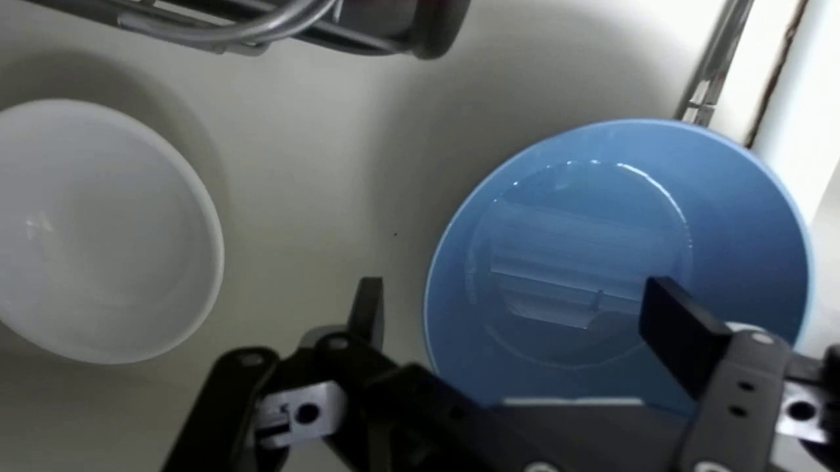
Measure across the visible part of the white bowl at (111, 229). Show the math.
Physical size ≈ 13.4 cm
Edge pixels: (112, 109), (112, 364)
Size in pixels = 364 - 109 = 255 px
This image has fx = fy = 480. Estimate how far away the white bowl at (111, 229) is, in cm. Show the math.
Depth = focal length · physical size / size in pixels = 480 · 13.4 / 255 = 25.2 cm
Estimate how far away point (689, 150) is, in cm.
20.3
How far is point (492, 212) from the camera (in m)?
0.26
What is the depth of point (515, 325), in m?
0.28
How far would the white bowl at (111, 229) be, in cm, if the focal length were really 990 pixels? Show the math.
Depth = focal length · physical size / size in pixels = 990 · 13.4 / 255 = 52.0 cm
